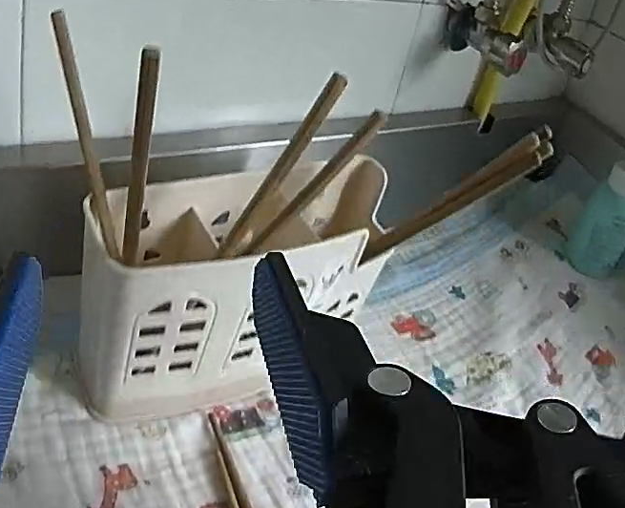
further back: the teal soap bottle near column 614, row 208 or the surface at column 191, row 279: the teal soap bottle near column 614, row 208
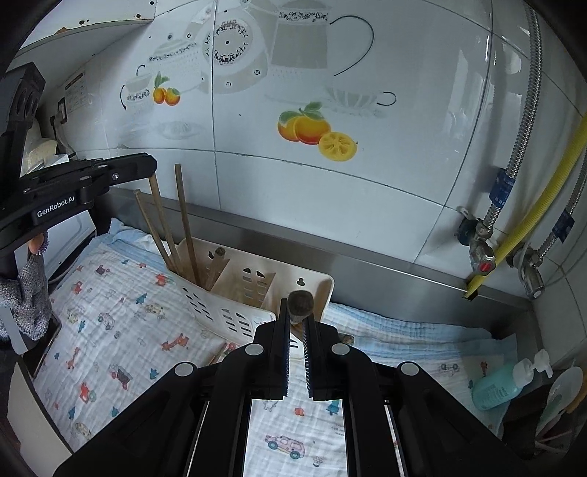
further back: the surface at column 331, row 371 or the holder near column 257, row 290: the holder near column 257, row 290
